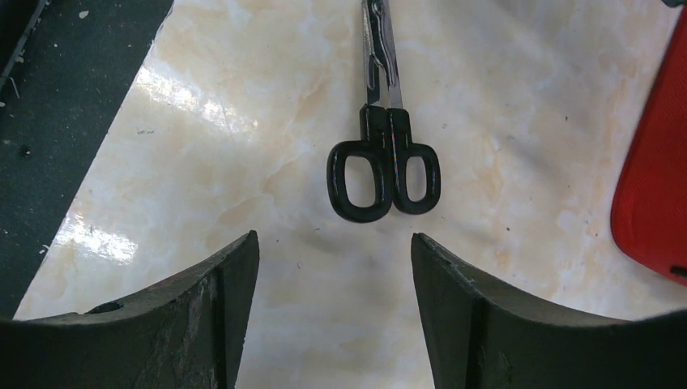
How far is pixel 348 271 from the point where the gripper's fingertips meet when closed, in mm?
31

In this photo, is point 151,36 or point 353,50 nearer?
point 151,36

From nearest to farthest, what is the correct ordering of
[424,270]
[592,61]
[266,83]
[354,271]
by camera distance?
1. [424,270]
2. [266,83]
3. [354,271]
4. [592,61]

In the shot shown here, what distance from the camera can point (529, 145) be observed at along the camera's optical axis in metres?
0.21

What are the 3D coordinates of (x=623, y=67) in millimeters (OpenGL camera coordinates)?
(185, 85, -229)

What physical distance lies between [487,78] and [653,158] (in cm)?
13.2

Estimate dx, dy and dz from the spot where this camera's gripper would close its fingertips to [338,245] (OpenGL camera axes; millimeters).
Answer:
(1, -3, -22)

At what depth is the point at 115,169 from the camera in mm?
135

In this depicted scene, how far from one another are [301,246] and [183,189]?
2.25 inches

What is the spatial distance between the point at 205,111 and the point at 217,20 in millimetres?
37

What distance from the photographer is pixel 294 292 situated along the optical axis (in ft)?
0.54

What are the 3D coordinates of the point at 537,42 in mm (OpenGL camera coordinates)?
(112, 89, -201)

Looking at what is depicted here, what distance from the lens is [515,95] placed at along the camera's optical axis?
0.20m

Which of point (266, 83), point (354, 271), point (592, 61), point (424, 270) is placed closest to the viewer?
point (424, 270)

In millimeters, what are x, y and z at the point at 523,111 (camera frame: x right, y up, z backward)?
(105, 50, -203)

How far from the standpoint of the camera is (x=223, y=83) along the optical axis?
0.14 metres

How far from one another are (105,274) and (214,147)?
0.215ft

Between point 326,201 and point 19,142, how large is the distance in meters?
0.12

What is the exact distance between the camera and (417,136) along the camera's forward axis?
7.08 inches

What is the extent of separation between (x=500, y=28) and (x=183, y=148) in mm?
175

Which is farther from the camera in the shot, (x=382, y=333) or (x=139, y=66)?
(x=382, y=333)

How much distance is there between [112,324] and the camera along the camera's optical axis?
58 mm

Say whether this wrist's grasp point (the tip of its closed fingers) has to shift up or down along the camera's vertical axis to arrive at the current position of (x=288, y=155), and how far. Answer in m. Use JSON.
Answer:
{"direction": "up", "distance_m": 0.039}

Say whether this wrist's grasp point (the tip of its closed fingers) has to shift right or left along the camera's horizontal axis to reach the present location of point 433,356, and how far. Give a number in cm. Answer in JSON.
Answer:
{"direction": "right", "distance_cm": 3.4}

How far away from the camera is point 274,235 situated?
0.16 m

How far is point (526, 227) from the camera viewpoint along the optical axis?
0.698 feet

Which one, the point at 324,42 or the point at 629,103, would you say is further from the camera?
the point at 629,103
